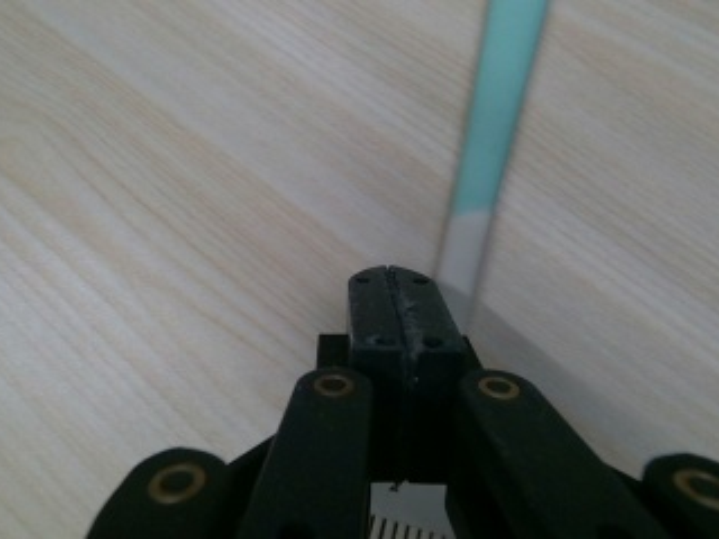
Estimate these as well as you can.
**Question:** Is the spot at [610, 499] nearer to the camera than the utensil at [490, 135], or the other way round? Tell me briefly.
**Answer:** It's the spot at [610, 499].

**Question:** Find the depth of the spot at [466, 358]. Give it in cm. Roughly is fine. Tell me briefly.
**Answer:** 8 cm or so.

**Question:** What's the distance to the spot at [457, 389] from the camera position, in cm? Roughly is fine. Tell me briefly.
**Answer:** Around 7 cm.

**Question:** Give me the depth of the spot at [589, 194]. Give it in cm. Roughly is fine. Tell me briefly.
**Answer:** Looks like 12 cm.

